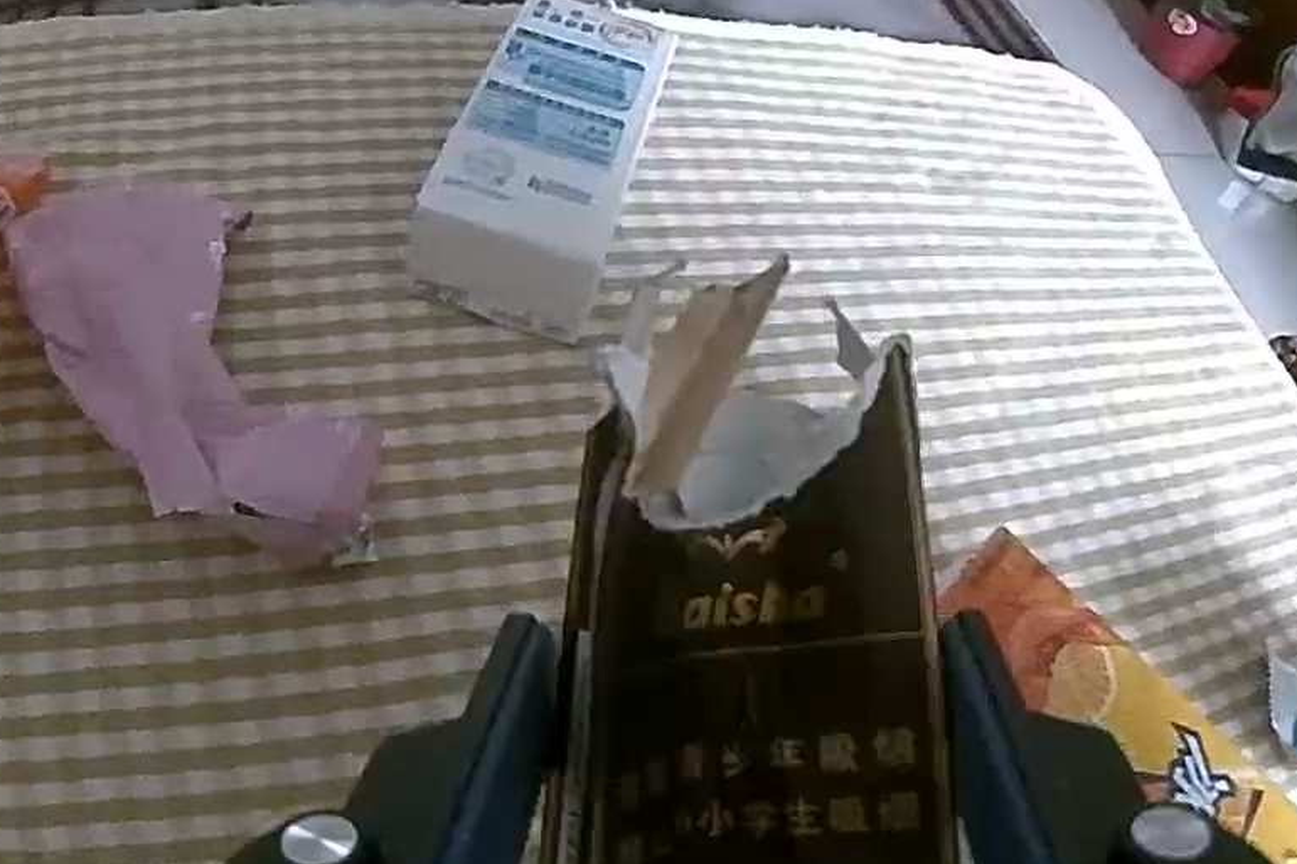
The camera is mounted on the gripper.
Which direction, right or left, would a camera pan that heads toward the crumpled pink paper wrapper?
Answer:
Left.
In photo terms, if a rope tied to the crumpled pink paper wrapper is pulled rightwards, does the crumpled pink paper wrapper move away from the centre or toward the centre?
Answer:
Toward the centre.
